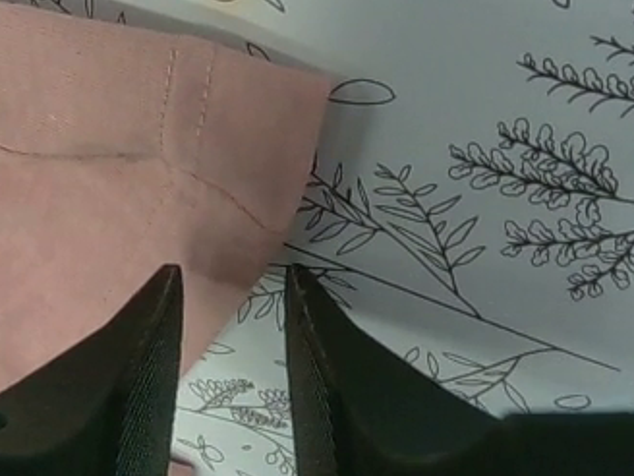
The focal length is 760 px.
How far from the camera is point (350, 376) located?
0.09 meters

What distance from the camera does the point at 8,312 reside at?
0.18 meters

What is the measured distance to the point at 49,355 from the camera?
189 millimetres

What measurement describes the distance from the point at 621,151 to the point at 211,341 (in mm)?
94

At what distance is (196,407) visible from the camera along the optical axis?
190 millimetres

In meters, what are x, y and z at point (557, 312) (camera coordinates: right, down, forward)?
(0.041, 0.013, 0.136)

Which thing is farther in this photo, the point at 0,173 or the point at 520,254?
the point at 0,173

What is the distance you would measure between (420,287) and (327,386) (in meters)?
0.06

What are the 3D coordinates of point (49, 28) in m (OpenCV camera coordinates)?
(-0.046, -0.036, 0.125)

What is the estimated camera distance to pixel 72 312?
0.586 feet

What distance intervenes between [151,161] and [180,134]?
15mm

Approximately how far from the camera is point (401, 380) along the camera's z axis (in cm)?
9.2

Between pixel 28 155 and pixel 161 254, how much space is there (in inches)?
1.38

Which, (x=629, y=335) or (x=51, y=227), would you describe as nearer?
(x=629, y=335)

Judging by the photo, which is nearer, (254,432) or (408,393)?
(408,393)

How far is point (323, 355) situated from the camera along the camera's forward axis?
0.10m

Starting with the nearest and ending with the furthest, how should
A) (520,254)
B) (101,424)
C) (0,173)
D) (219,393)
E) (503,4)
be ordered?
1. (101,424)
2. (503,4)
3. (520,254)
4. (0,173)
5. (219,393)

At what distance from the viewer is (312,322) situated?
4.42 inches

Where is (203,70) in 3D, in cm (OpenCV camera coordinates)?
(-1.9, -2.8, 12.4)

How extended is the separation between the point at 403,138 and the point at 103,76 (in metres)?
0.05

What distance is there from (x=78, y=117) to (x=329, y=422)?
7.7cm

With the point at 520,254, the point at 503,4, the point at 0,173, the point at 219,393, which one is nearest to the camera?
the point at 503,4

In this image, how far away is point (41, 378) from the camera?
89mm
